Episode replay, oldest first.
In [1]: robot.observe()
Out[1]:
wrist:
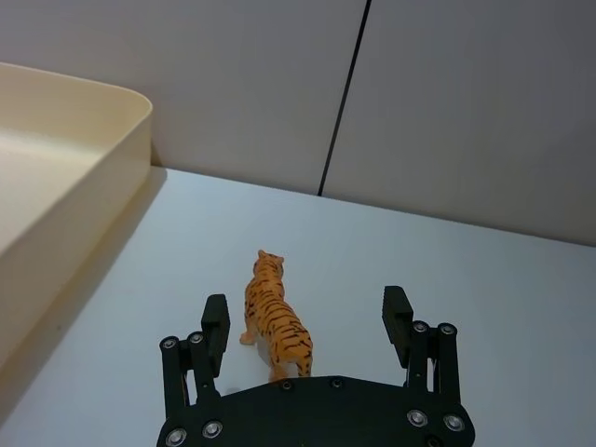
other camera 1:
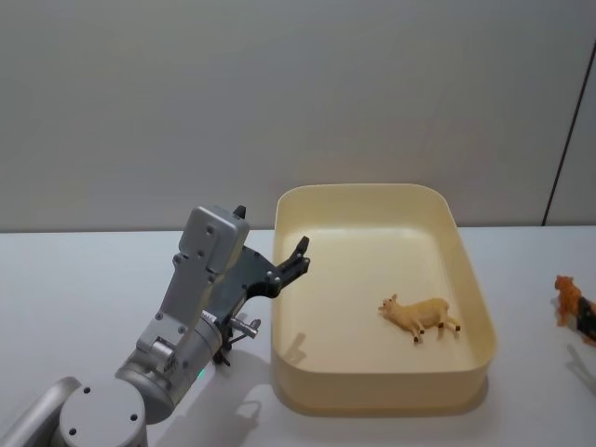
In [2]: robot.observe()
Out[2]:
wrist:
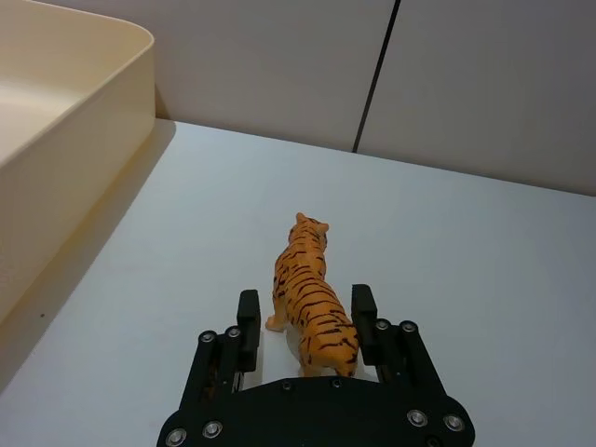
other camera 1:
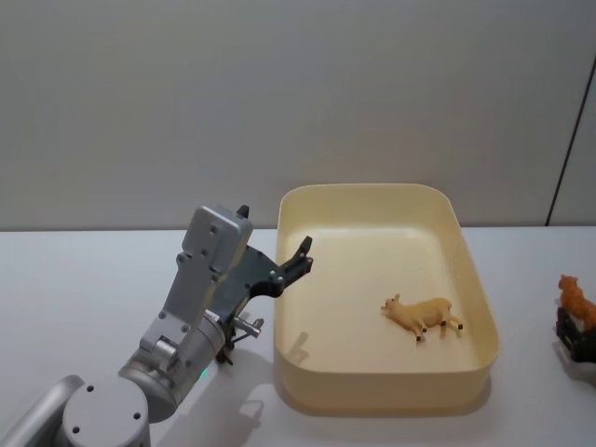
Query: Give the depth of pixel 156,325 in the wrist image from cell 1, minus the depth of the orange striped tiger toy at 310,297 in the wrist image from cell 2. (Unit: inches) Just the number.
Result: 3.8
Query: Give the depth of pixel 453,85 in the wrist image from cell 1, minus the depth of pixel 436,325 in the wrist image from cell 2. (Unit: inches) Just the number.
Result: 4.5
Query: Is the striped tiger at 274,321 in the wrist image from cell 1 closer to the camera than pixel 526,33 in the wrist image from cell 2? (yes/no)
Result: yes
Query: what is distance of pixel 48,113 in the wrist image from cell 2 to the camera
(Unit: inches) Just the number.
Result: 12.4
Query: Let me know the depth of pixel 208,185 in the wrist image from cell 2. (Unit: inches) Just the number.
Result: 11.2
